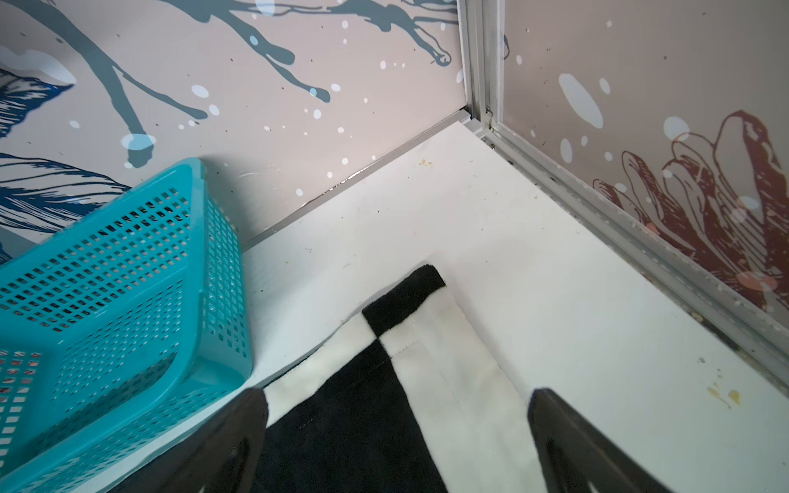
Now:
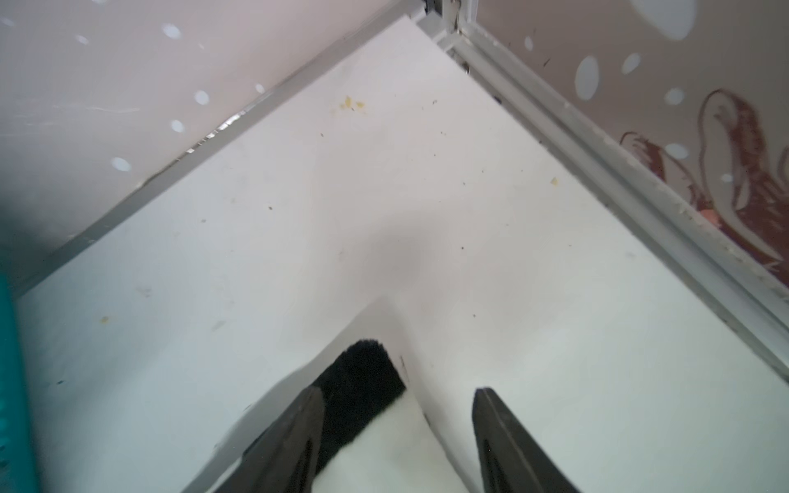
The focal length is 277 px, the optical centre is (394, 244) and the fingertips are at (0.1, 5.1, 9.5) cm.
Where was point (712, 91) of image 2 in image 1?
[622, 151]
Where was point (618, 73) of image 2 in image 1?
[580, 146]
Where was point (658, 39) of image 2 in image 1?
[591, 127]
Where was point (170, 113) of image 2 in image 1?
[327, 167]
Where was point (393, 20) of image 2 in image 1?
[451, 123]
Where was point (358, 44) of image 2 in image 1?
[430, 135]
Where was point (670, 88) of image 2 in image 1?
[605, 152]
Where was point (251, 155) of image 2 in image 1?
[369, 188]
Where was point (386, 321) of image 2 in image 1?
[439, 261]
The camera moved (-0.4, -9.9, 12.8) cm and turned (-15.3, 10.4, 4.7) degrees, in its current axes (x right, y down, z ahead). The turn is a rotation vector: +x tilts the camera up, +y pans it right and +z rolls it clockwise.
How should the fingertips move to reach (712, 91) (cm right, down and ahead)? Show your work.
In image 1: (622, 151)
Lens distortion: small
With the camera's turn undone = (622, 151) rotated by (15.3, -10.4, -4.7) degrees = (561, 59)
Parallax in x = 561 - 712 = -151 px
Pixels from centre = 561 - 394 = 167 px
Depth = (focal length × move right - pixels from centre × move ahead) / parallax = (277 × (-0.4) - 167 × 12.8) / (-151) = (-110.8 - 2137.6) / (-151) = -2248.4 / (-151) = 14.9 cm
Right of the camera ≈ 17.2 cm
Down from the camera ≈ -7.7 cm
From the fingertips = (right, down, depth) - fingertips = (17.2, -7.7, 14.9) - (0.1, 5.1, 9.5) = (17.1, -12.8, 5.4) cm
Between the fingers? no
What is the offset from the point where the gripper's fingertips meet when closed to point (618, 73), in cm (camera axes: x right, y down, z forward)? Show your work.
In image 1: (580, 146)
Lens distortion: small
With the camera's turn undone = (580, 146) rotated by (15.3, -10.4, -4.7) degrees = (523, 53)
Parallax in x = 523 - 618 = -95 px
Pixels from centre = 523 - 394 = 129 px
Depth = (focal length × move right - pixels from centre × move ahead) / parallax = (277 × (-0.4) - 129 × 12.8) / (-95) = (-110.8 - 1651.2) / (-95) = -1762 / (-95) = 18.5 cm
Right of the camera ≈ 15.0 cm
Down from the camera ≈ -10.7 cm
From the fingertips = (right, down, depth) - fingertips = (15.0, -10.7, 18.5) - (0.1, 5.1, 9.5) = (14.9, -15.8, 9.0) cm
Between the fingers? no
